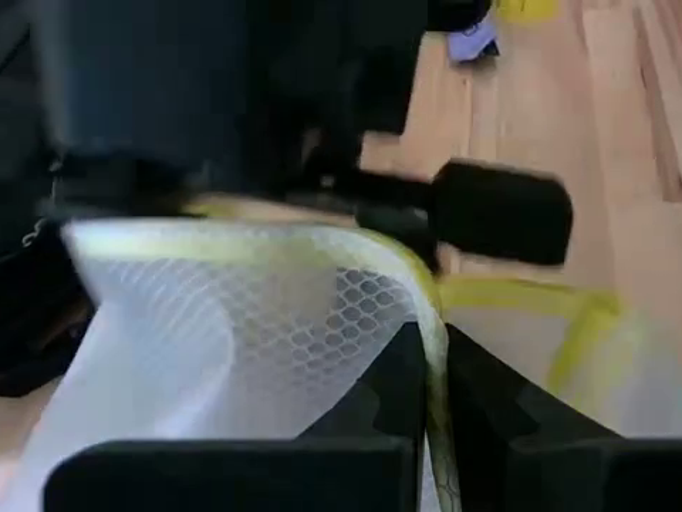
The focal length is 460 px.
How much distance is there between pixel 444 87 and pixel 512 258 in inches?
10.67

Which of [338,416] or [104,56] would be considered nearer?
[338,416]

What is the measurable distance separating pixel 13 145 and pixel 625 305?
1.337 feet

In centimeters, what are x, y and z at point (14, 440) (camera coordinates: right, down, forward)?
(-18.0, 10.2, 27.1)

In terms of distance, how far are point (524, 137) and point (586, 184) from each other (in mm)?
56

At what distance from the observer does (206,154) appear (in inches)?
3.59

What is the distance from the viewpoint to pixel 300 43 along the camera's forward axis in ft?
0.297

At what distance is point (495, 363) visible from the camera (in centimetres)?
7.8

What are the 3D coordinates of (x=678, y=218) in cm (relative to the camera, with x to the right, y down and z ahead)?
(19.8, -2.2, 25.0)

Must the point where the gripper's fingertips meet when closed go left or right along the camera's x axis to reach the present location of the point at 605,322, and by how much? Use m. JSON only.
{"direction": "right", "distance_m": 0.116}

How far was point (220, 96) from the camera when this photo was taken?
0.085 m

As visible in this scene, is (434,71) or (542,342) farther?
(434,71)

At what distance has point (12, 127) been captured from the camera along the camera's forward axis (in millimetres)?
352

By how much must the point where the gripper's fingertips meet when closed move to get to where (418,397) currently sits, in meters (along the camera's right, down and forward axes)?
(-0.009, 0.001, -0.039)

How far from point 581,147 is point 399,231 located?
8.89 inches

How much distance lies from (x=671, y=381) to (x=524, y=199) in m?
0.159

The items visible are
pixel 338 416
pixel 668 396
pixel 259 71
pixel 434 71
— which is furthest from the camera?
pixel 434 71

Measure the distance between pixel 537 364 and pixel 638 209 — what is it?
121 millimetres

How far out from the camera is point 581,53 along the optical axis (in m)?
0.344

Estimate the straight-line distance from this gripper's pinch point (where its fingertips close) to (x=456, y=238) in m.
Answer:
0.031

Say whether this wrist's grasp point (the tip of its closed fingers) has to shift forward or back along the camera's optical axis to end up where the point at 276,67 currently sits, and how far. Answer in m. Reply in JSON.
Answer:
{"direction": "back", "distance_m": 0.022}

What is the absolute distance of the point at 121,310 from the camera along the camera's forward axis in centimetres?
15.3

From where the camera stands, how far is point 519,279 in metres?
0.254

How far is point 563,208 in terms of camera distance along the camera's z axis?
0.116 metres

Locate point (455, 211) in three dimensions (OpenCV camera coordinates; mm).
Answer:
(31, -12, 123)

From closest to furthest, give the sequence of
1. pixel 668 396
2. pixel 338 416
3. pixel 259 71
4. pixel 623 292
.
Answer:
1. pixel 338 416
2. pixel 259 71
3. pixel 668 396
4. pixel 623 292
